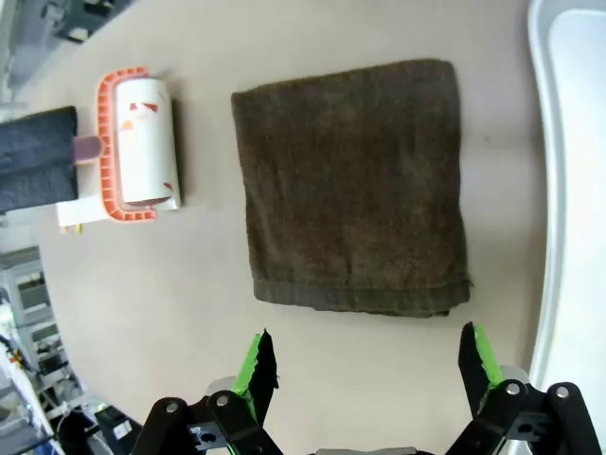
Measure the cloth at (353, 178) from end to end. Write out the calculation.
Physical span ≈ 15.8 cm
Endpoints: (342, 72), (369, 312)
Apparent span = √((369 - 342)² + (312 - 72)²) = 242 px
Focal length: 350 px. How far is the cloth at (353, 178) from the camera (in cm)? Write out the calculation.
Distance = focal length · physical span / apparent span = 350 · 15.8 / 242 = 22.9 cm
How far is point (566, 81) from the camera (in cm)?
14.3
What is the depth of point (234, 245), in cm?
28.6
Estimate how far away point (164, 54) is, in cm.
28.6
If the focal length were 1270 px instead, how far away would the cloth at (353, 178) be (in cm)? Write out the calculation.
Distance = focal length · physical span / apparent span = 1270 · 15.8 / 242 = 82.9 cm
